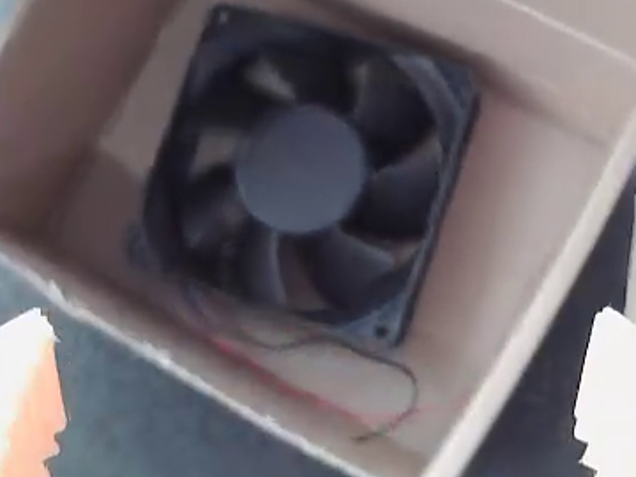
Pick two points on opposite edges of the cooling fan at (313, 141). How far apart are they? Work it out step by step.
Real size ~ 8.9 cm
Edge pixels: (260, 307), (347, 36)
Apparent size = sqrt((347 - 260)**2 + (307 - 36)**2) = 285 px
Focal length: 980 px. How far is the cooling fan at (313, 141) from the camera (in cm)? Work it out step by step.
Depth = focal length * real size / apparent size = 980 * 8.9 / 285 = 30.6 cm
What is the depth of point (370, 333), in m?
0.291
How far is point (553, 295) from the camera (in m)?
0.227
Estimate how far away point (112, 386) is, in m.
0.334
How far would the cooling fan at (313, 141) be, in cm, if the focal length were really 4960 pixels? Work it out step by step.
Depth = focal length * real size / apparent size = 4960 * 8.9 / 285 = 154.9 cm
